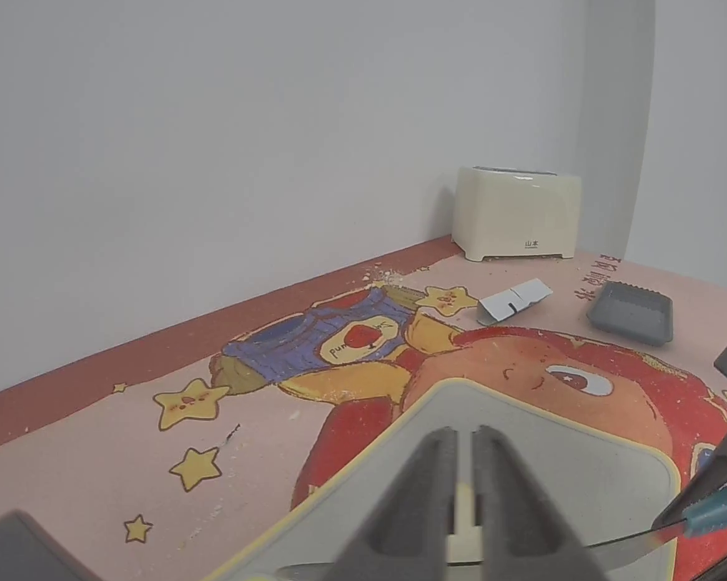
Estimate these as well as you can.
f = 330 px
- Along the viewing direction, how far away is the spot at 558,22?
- Approximately 734 mm
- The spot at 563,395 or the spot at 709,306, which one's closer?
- The spot at 563,395
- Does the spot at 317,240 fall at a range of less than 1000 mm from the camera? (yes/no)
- Yes
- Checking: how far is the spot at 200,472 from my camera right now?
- Approximately 204 mm
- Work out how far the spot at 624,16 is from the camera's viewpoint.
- Approximately 736 mm
